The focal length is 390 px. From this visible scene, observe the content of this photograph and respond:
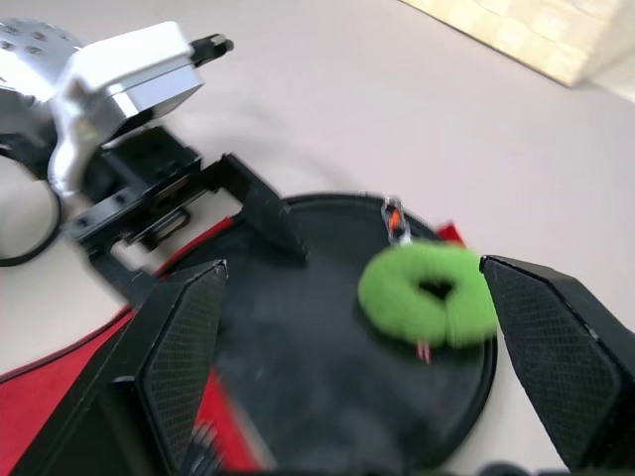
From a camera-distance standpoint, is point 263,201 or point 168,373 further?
point 263,201

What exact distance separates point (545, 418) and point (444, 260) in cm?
12.8

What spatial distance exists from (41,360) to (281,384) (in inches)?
4.73

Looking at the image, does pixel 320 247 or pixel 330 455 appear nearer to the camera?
pixel 330 455

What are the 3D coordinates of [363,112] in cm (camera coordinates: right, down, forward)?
(4.4, -10.8, 33.6)

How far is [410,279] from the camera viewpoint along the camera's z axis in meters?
0.198

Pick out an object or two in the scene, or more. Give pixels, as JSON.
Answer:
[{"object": "green ring", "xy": [430, 293]}]

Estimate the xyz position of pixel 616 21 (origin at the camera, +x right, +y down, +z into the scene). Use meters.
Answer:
(0.276, -0.197, 0.350)

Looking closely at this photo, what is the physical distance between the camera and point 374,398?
0.185 metres

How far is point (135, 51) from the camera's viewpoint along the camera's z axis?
0.146 m

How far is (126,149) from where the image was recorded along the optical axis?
184 mm

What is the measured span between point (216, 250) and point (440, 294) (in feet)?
0.418

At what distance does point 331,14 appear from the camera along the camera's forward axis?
0.452 meters

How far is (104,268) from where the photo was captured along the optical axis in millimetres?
174

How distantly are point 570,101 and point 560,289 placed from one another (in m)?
0.405

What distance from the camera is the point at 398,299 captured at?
0.193 meters

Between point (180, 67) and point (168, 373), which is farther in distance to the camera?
point (180, 67)

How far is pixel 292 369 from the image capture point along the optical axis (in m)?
0.193
